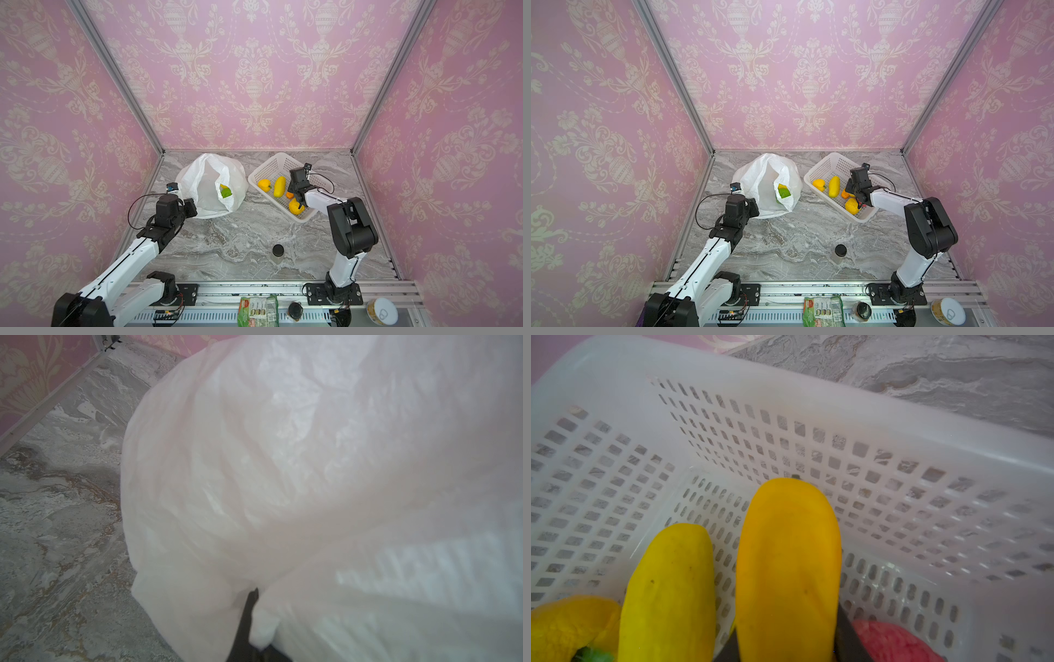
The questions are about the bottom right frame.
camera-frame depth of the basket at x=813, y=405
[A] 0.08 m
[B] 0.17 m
[A]
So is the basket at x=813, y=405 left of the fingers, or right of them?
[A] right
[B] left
[A]
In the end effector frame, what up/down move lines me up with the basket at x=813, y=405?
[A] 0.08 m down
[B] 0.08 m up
[B]
